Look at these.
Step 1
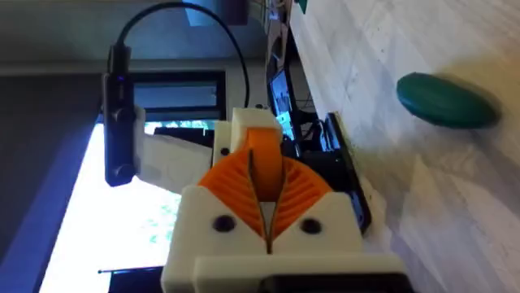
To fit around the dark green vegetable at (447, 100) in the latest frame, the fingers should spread 0.030 m.
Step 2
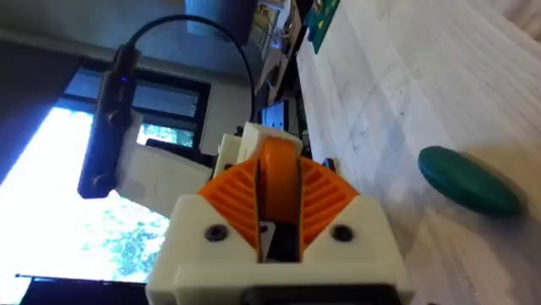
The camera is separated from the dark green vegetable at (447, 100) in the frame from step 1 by 0.202 m.
